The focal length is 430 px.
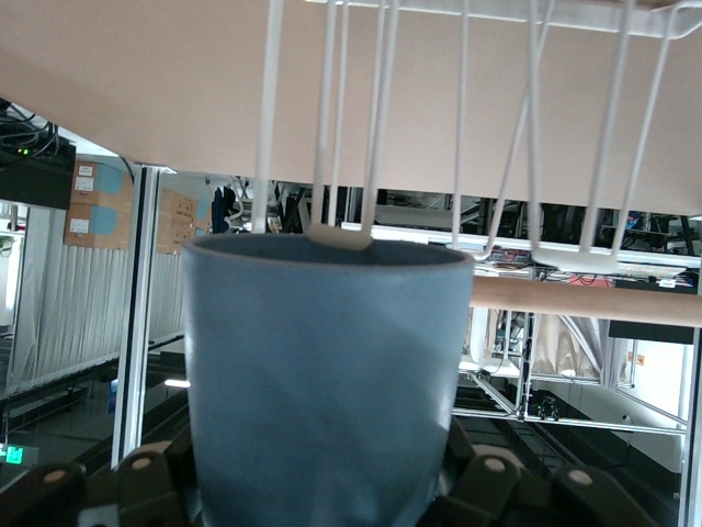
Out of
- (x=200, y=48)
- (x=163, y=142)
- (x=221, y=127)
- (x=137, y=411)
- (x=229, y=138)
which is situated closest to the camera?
(x=200, y=48)

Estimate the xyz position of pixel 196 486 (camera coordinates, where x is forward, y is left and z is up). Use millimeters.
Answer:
(123, 46, -64)

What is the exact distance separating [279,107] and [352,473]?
0.429 metres

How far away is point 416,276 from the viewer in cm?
9.7

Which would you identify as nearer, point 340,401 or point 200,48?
point 340,401

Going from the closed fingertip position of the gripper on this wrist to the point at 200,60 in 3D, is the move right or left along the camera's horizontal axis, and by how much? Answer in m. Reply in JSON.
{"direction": "left", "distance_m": 0.124}

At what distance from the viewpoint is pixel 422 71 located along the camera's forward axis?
350mm

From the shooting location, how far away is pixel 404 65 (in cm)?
34.2

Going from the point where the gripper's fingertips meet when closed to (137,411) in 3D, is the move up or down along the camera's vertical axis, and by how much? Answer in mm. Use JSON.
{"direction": "down", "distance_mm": 220}

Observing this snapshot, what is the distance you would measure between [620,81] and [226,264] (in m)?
0.347

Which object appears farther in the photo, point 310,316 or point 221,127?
point 221,127

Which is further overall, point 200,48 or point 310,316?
point 200,48

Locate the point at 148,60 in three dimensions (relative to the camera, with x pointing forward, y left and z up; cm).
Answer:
(37.6, 18.4, 18.5)

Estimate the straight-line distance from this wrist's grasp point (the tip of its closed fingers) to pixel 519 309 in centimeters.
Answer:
9.2

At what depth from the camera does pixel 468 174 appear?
677mm

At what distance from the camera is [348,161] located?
26.23 inches

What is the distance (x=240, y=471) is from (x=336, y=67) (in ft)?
1.073

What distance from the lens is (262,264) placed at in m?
0.096

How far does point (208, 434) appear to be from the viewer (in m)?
0.114

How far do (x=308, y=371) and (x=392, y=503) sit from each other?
0.044 meters

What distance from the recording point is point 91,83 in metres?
0.442

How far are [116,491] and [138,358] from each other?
83.3cm

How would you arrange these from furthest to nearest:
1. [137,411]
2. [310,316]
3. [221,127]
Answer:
[137,411] > [221,127] > [310,316]

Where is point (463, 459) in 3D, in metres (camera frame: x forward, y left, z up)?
(0.118, -0.030, -0.053)

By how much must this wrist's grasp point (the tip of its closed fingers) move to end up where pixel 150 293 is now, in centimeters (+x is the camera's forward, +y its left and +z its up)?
(70.2, 40.6, 1.0)

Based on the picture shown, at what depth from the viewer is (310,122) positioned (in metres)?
0.500

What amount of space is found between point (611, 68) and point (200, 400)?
357 millimetres
